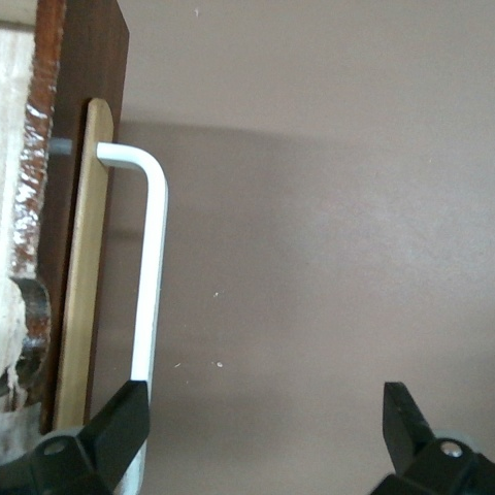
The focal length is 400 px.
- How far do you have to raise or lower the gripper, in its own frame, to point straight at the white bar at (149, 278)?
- Shift 0.051 m up.
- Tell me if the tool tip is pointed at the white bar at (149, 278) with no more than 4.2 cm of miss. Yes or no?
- no
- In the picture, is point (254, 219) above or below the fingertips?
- In the picture, point (254, 219) is above the fingertips.
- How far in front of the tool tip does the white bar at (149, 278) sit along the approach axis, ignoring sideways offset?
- Still 0.006 m.
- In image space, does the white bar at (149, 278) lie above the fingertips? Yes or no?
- Yes.
